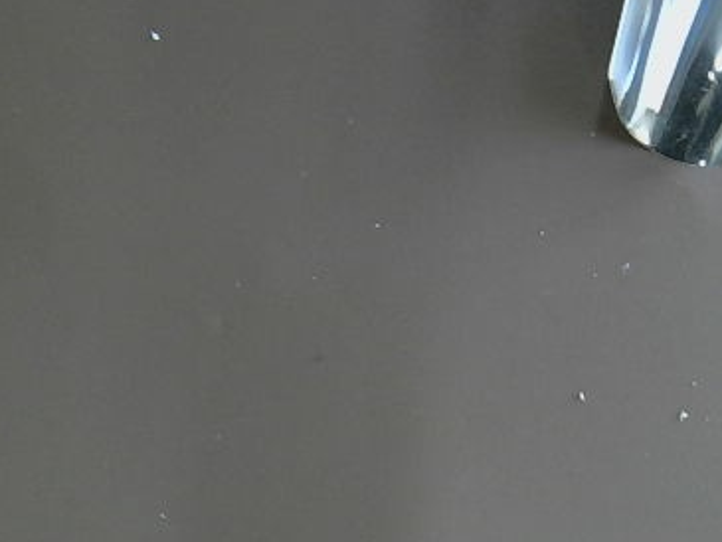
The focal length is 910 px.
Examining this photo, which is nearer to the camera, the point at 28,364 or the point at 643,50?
the point at 643,50

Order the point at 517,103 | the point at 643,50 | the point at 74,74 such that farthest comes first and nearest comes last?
the point at 74,74, the point at 517,103, the point at 643,50

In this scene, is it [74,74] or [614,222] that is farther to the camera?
[74,74]

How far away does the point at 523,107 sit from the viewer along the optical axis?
366mm

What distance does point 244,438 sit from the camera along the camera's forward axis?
37.5 centimetres

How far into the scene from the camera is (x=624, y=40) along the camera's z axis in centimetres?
34.1

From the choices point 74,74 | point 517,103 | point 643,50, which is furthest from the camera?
point 74,74

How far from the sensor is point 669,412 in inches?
13.88

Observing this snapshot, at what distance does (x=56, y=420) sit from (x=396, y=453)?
5.48 inches

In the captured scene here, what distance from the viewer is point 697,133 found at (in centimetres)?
34.4

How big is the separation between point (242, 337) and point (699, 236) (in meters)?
0.188

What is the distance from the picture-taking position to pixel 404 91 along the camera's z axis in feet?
1.224

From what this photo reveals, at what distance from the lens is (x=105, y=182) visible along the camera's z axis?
388 millimetres

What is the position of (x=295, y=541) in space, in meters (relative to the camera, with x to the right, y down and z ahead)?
(-0.026, 0.109, 0.370)

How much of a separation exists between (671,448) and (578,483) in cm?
4.0

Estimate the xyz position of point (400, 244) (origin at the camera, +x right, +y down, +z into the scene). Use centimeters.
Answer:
(1.6, -1.1, 37.0)

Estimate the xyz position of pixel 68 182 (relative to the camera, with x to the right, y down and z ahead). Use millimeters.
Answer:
(-119, -36, 390)

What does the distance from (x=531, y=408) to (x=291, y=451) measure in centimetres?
9.8

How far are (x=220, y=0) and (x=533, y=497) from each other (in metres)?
0.238

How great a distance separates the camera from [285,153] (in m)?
0.378

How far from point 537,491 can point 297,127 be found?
0.577 ft

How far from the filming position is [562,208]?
0.362 m

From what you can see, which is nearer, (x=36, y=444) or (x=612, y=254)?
(x=612, y=254)
